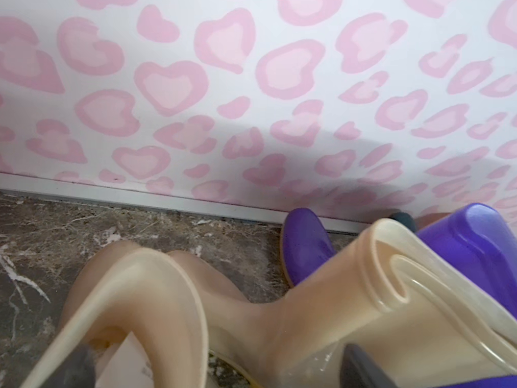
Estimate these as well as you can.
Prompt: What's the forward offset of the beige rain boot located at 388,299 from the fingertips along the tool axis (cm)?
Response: Still 9.2 centimetres.

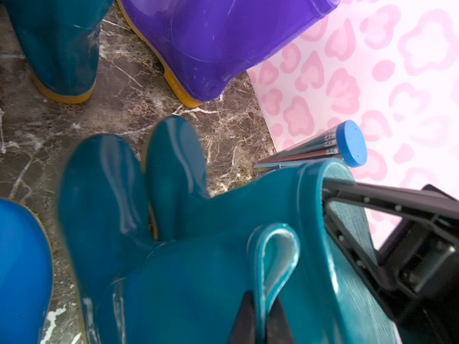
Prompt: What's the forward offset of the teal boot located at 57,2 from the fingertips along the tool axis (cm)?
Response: Still 12.5 centimetres.

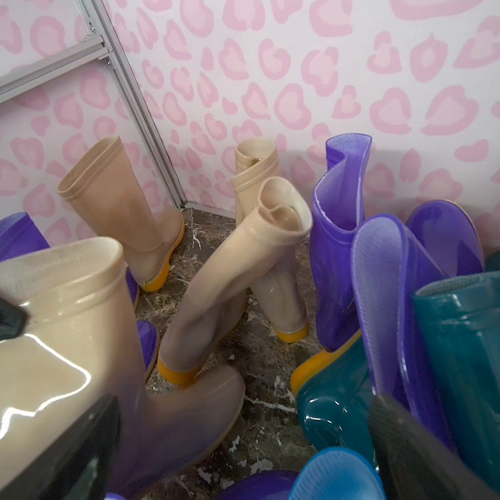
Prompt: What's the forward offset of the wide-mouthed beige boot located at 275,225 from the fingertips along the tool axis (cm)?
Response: Still 19.0 centimetres.

